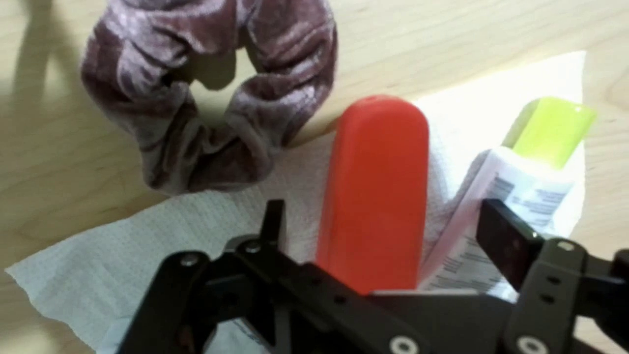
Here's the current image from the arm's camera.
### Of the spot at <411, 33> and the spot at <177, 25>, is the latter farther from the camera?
no

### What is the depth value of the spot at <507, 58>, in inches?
6.3 in

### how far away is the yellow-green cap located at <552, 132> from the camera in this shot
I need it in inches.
6.0 in

